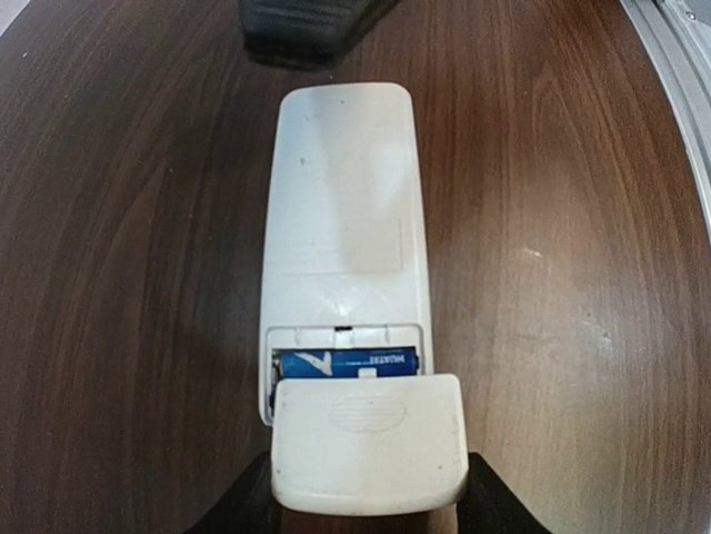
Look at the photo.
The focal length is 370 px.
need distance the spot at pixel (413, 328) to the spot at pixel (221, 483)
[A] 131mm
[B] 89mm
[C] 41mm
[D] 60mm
[B] 89mm
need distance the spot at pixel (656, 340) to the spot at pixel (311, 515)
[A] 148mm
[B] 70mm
[A] 148mm
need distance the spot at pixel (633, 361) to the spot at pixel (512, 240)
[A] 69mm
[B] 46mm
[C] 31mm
[A] 69mm
